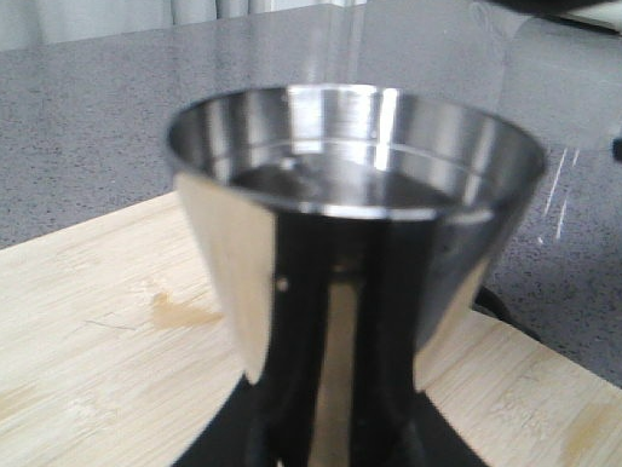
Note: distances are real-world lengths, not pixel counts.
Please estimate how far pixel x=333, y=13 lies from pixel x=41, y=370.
67.4 centimeters.
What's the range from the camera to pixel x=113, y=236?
28.5 centimeters.
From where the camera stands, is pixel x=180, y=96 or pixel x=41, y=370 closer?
Pixel x=41, y=370.
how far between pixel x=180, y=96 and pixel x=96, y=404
34.2 centimeters.
